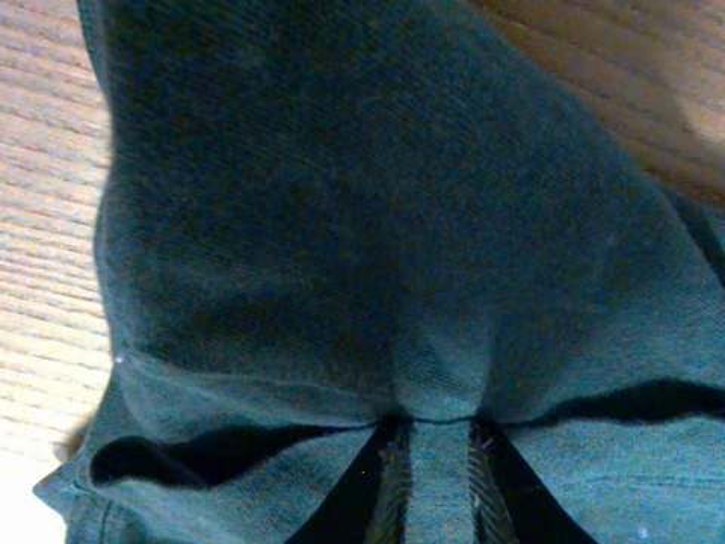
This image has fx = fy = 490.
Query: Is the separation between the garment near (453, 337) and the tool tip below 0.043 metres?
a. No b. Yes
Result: b
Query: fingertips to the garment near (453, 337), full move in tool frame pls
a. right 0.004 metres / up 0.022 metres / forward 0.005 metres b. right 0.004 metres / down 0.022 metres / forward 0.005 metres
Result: a
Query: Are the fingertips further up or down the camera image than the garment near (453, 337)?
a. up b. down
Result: b
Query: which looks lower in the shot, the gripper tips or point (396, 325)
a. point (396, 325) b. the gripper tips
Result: b
